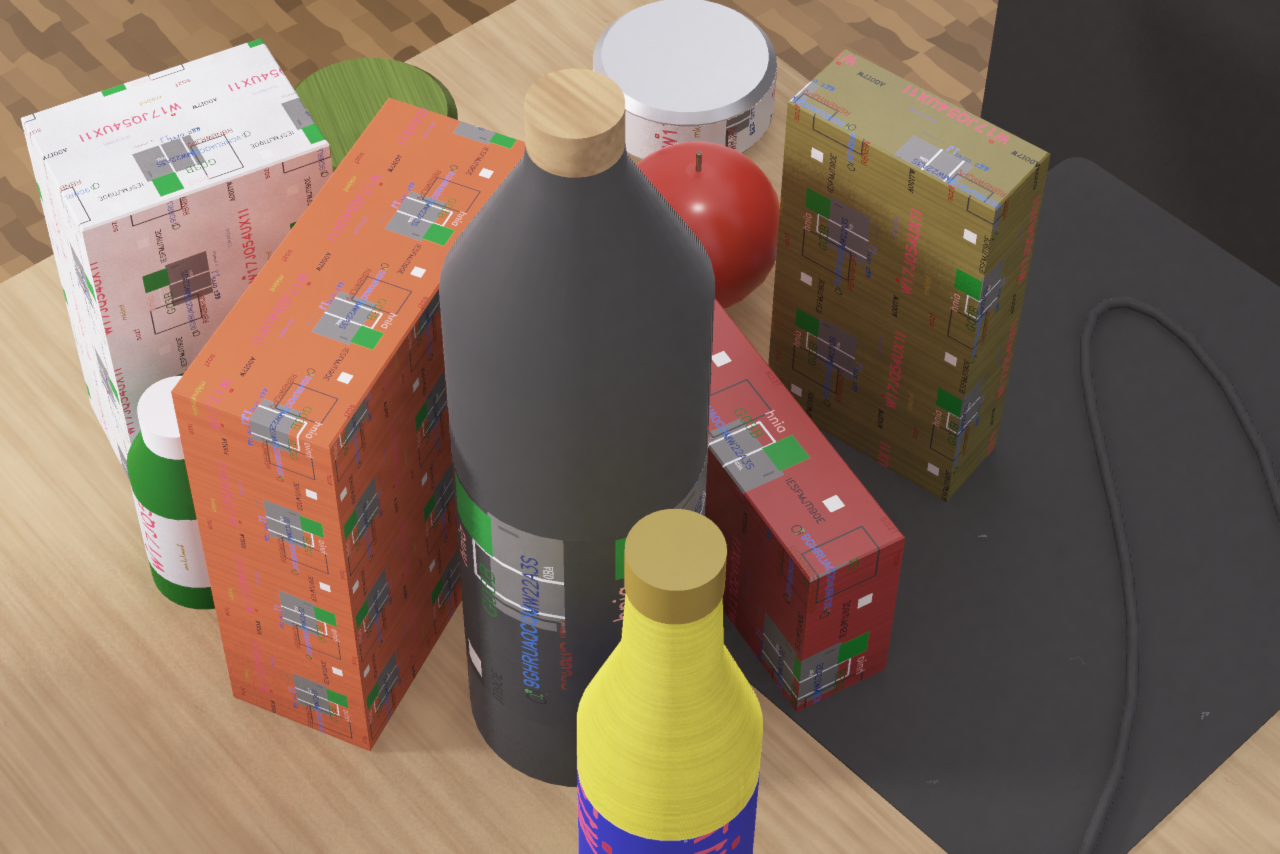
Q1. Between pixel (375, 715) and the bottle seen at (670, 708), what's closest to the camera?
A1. the bottle seen at (670, 708)

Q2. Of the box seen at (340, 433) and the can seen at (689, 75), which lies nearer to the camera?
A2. the box

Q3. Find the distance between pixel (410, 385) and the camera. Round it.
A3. approx. 0.88 m

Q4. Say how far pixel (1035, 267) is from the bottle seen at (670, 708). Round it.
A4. approx. 0.42 m

